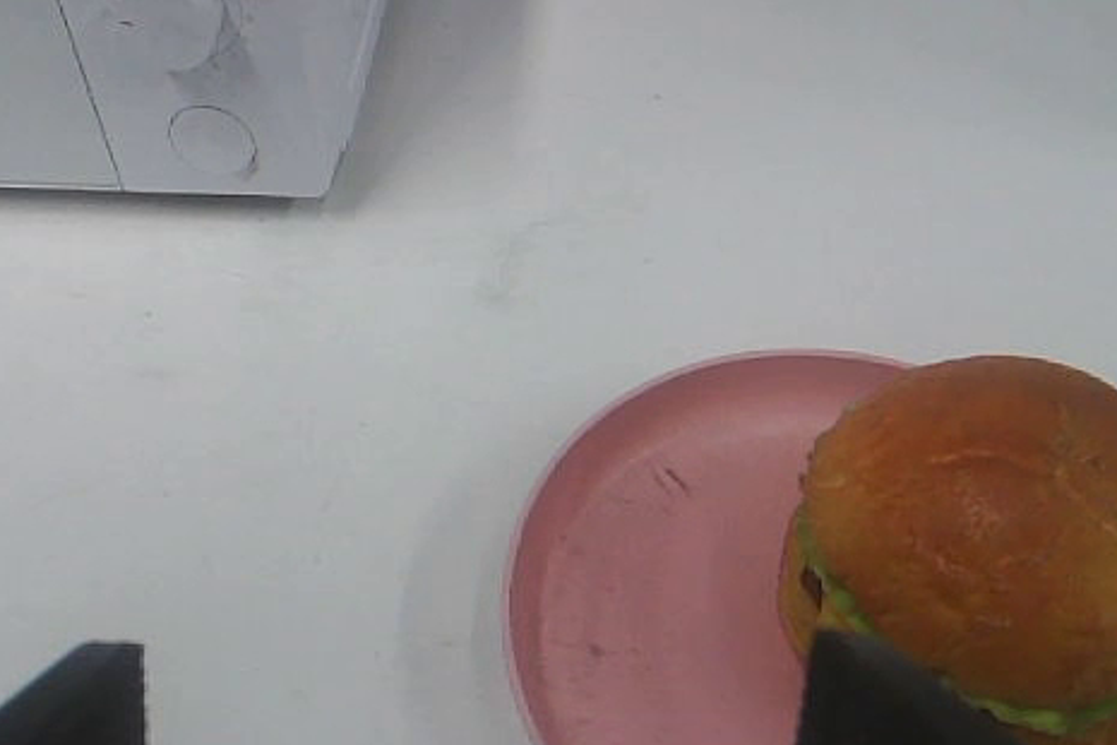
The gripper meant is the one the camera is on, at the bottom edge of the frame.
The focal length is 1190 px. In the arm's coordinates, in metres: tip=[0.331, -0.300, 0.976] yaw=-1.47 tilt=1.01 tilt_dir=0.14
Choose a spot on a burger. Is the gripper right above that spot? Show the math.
Burger: pixel (1012, 544)
Spot straight below the gripper: below the picture
Gap right in the picture ~ 0.129 m
Gap up in the picture ~ 0.107 m
Picture right, in the arm's axes = (cos(yaw), sin(yaw)) = (cos(-1.47), sin(-1.47)) = (0.101, -0.995)
Picture up, in the arm's axes = (-sin(yaw), cos(yaw)) = (0.995, 0.101)
Move = gap right * picture right + gap up * picture up = 0.129 * (0.101, -0.995) + 0.107 * (0.995, 0.101) = (0.119, -0.118) m
Goal = tip + move = (0.331, -0.300) + (0.119, -0.118) = (0.450, -0.418) m
Length of the move = sqrt(0.119**2 + (-0.118)**2) = 0.168 m
Lined up (within 0.02 m)? 0.168 >= 0.02, so no
